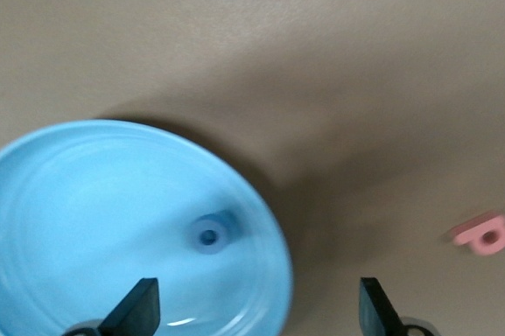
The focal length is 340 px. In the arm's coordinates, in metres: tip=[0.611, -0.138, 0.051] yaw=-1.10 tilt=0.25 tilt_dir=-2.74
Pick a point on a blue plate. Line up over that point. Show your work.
Blue plate: pixel (85, 198)
Where the gripper would land: (266, 237)
Error right in the image ≈ -0.112 m
Error up in the image ≈ 0.021 m
Image right, in the arm's axes = (cos(yaw), sin(yaw)) = (cos(-1.10), sin(-1.10)) = (0.454, -0.891)
Image up, in the arm's axes = (-sin(yaw), cos(yaw)) = (0.891, 0.454)
Move = error right × image right + error up × image up = -0.112 × (0.454, -0.891) + 0.021 × (0.891, 0.454) = (-0.032, 0.109) m
New position = tip + move = (0.611, -0.138) + (-0.032, 0.109) = (0.579, -0.029) m
Length of the move = √((-0.032)² + 0.109²) = 0.114 m
Lined up to begin with (within 0.02 m)? 0.114 ≥ 0.02, so no
